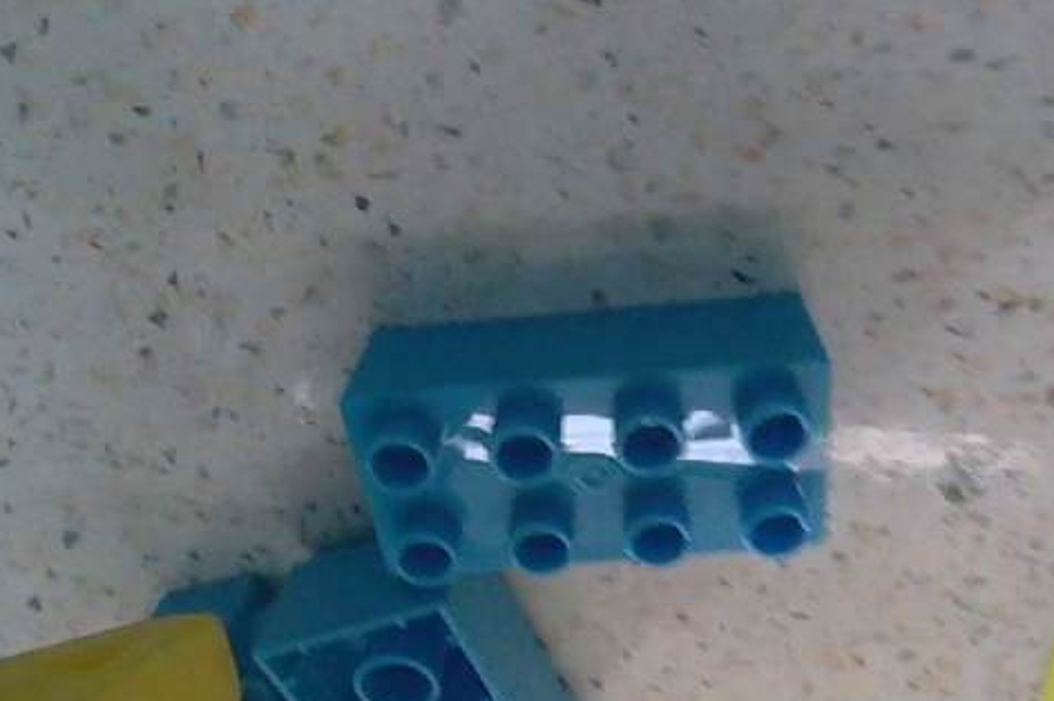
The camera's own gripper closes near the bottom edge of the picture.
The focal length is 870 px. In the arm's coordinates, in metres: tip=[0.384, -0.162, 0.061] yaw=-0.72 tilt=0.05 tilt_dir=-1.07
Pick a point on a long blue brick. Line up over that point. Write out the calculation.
Long blue brick: at (588, 452)
Going straight down, the gripper lands at: (626, 509)
Error right in the image ≈ -0.004 m
Error up in the image ≈ 0.008 m
Image right, in the arm's axes = (cos(yaw), sin(yaw)) = (cos(-0.72), sin(-0.72)) = (0.752, -0.659)
Image up, in the arm's axes = (-sin(yaw), cos(yaw)) = (0.659, 0.752)
Move = error right × image right + error up × image up = -0.004 × (0.752, -0.659) + 0.008 × (0.659, 0.752) = (0.002, 0.009) m
New position = tip + move = (0.384, -0.162) + (0.002, 0.009) = (0.386, -0.153) m
Length of the move = √(0.002² + 0.009²) = 0.009 m
Lined up before moving (within 0.02 m)? 0.009 < 0.02, so yes
